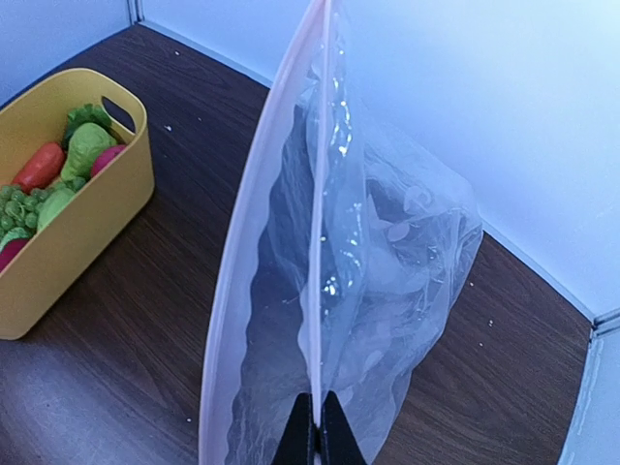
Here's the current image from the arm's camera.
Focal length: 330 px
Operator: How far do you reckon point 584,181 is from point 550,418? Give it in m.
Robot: 0.327 metres
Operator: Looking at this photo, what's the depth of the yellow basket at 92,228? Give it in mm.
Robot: 274 millimetres
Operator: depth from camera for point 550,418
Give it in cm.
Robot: 32.4 centimetres
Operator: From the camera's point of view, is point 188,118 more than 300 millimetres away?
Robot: yes
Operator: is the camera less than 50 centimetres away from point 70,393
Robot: yes
